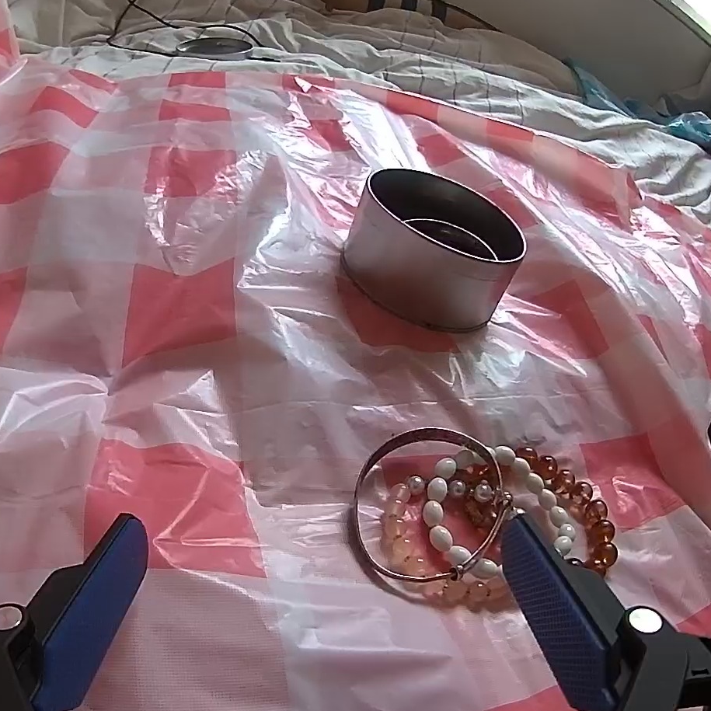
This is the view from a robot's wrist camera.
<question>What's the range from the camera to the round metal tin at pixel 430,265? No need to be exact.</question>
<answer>around 0.22 m</answer>
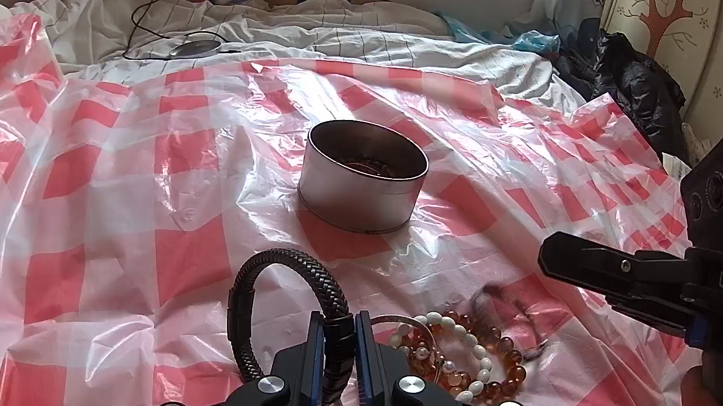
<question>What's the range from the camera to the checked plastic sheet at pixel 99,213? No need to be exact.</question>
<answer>around 0.19 m</answer>
